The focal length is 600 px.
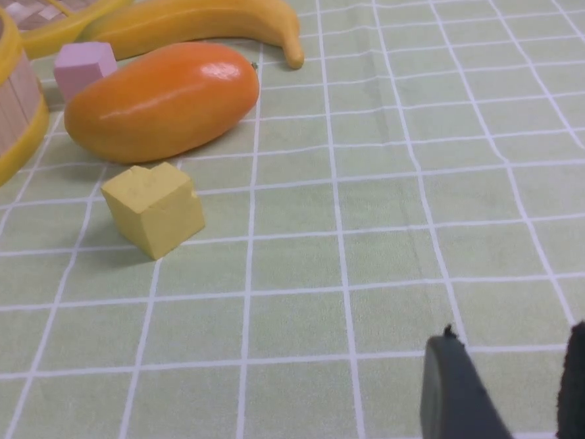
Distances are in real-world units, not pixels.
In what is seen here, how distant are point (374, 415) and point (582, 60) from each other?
32.2 centimetres

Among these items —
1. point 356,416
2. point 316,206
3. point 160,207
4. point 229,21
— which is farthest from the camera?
point 229,21

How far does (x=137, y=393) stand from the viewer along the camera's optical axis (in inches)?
10.15

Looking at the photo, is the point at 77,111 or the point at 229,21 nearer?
the point at 77,111

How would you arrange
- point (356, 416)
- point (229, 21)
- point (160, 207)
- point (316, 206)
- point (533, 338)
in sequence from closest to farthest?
point (356, 416), point (533, 338), point (160, 207), point (316, 206), point (229, 21)

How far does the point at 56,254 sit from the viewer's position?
0.33 meters

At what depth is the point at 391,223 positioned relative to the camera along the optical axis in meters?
0.33

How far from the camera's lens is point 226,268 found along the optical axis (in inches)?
12.22

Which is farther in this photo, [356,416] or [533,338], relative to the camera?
[533,338]

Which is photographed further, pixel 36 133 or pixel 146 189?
pixel 36 133

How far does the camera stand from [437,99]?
412 millimetres

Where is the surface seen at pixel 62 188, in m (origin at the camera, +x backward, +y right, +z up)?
(-0.370, -0.144, 0.019)

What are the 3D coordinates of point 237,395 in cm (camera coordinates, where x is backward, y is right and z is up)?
(-25.4, -2.3, -7.6)

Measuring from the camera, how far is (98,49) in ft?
1.40

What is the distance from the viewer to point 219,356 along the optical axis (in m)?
0.27

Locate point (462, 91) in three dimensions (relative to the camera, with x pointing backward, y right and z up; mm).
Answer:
(-418, 117, 88)

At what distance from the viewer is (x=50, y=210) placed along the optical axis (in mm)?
355

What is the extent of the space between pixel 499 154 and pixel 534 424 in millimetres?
176

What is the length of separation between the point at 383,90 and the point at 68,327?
26.5cm

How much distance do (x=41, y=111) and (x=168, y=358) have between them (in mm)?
235

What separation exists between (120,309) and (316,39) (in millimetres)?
293

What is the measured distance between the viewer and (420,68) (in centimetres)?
44.3

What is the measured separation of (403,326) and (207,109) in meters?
0.18
